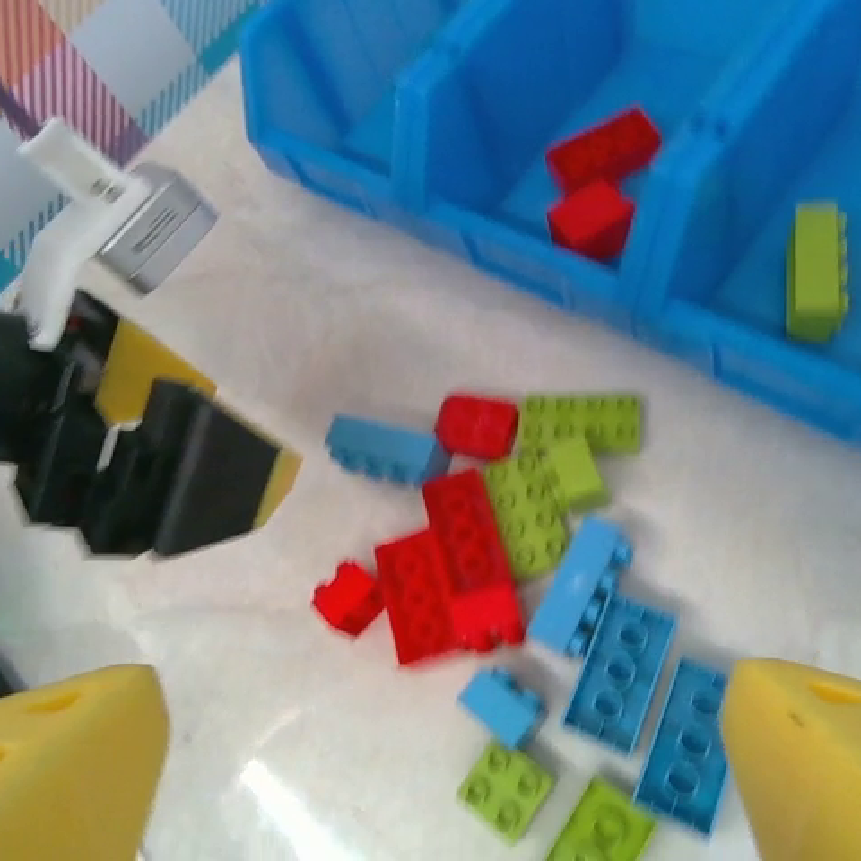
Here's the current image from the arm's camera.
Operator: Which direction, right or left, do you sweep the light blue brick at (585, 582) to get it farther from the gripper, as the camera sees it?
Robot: right
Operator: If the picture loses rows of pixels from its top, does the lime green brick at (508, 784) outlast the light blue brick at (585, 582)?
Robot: yes
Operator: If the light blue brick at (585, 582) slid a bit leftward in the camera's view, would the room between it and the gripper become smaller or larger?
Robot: smaller
